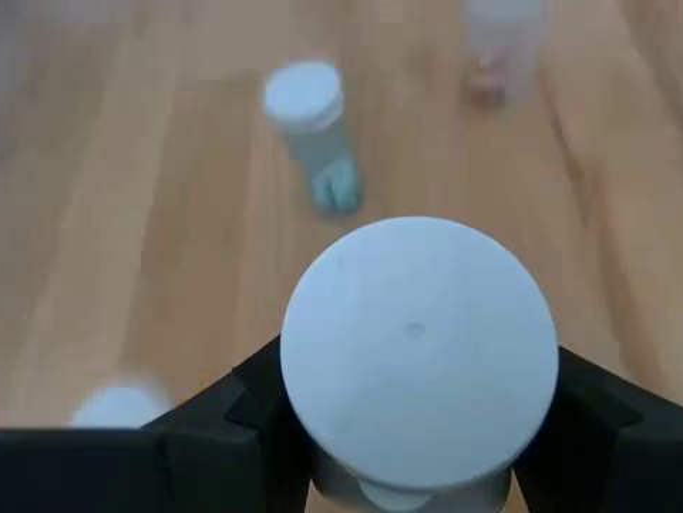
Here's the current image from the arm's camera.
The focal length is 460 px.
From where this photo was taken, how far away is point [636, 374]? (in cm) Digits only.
14.5

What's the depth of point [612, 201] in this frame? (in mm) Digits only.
175

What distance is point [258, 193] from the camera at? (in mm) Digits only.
212

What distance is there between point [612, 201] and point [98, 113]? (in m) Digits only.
0.263

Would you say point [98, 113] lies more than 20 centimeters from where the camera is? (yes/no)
yes

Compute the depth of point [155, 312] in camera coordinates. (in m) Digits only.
0.193

